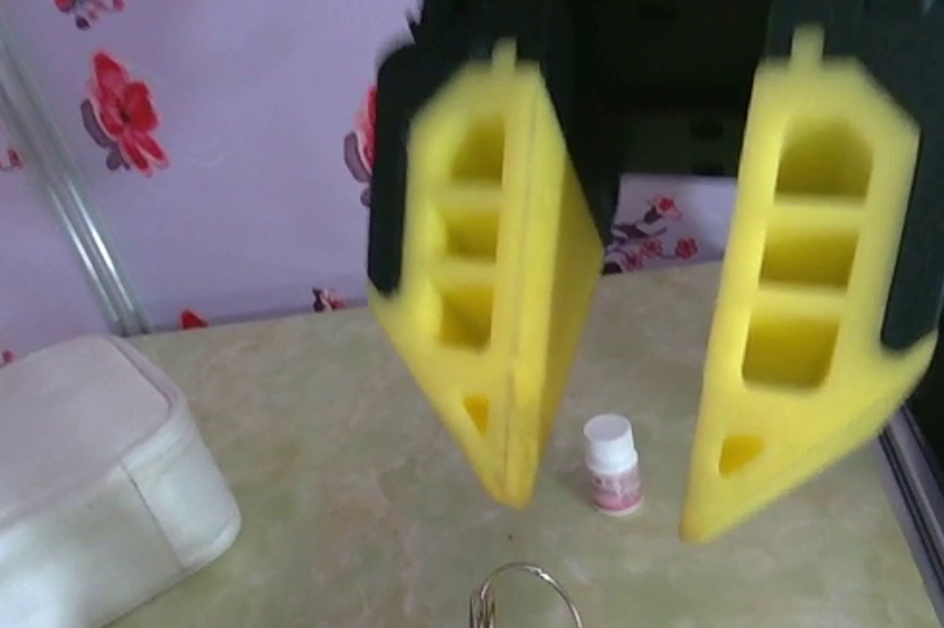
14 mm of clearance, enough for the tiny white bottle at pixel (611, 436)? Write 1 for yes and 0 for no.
0
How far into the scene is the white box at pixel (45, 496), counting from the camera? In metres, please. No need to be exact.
approximately 0.40 m
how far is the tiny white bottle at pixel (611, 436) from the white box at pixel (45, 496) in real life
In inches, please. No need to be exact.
approximately 12 in
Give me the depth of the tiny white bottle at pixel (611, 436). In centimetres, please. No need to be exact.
approximately 40 cm
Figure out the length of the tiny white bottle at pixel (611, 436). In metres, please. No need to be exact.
approximately 0.06 m
